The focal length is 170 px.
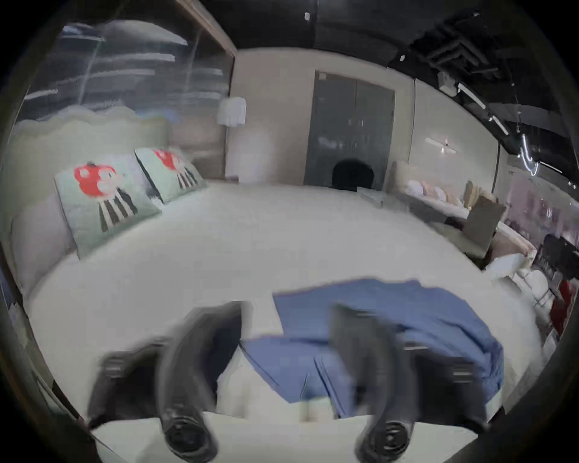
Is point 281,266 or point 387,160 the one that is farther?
point 387,160

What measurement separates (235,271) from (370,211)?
2.667 ft

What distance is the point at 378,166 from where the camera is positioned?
8.696 feet

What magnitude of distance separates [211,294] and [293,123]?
2.812 m

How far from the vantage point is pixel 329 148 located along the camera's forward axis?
256.8 centimetres

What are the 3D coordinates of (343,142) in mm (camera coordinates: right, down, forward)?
(892, -1475, 2509)

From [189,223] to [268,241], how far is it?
31.5 centimetres

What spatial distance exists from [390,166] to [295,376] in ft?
10.938

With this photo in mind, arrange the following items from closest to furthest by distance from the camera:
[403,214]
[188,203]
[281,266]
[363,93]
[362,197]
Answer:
[281,266] < [188,203] < [403,214] < [362,197] < [363,93]

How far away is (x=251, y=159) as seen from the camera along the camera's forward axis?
265.0 cm

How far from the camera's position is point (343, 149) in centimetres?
256.7

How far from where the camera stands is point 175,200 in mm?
794

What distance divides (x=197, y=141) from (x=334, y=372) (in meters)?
2.337

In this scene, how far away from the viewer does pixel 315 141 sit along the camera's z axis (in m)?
2.530

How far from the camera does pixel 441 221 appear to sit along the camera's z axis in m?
1.471

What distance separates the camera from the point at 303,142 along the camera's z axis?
8.310 ft

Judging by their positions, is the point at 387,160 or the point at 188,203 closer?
the point at 188,203

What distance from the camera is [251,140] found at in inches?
99.05

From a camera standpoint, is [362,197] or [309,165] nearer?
[362,197]

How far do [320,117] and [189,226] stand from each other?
2.701 meters

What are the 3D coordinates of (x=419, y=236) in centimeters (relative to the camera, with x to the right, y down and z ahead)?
(59.4, 2.5, 64.6)

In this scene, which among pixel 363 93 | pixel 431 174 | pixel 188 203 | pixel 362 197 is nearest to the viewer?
pixel 188 203

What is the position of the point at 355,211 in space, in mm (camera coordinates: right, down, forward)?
(344, -105, 857)
